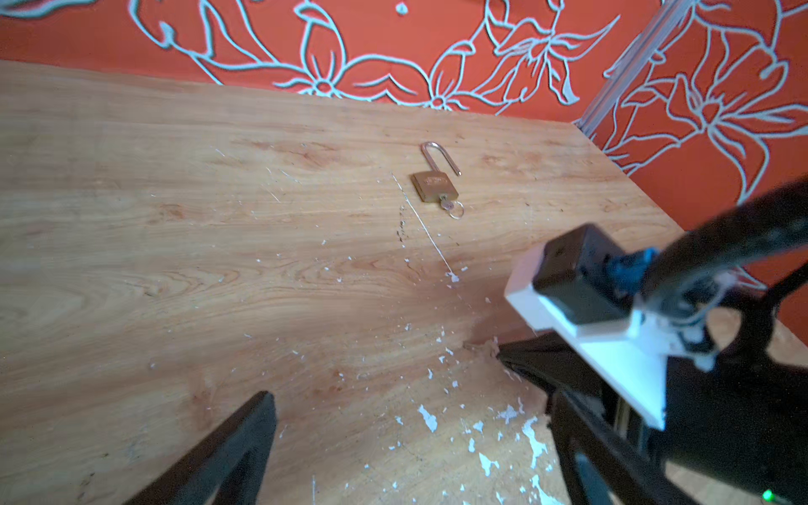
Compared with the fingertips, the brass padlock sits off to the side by 0.037 m to the right.
